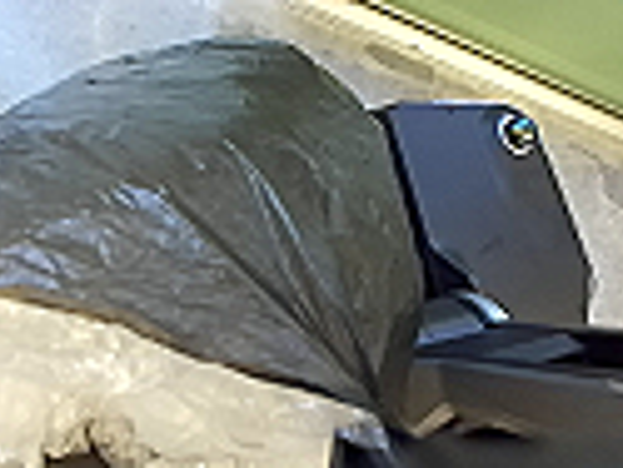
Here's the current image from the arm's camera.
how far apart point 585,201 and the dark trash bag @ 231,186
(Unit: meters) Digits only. 1.176
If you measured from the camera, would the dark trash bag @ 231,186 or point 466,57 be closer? dark trash bag @ 231,186
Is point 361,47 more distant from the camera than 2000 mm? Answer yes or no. No.
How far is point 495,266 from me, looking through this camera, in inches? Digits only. 22.0
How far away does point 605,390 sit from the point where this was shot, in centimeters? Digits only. 19.2
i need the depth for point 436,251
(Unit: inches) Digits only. 21.0
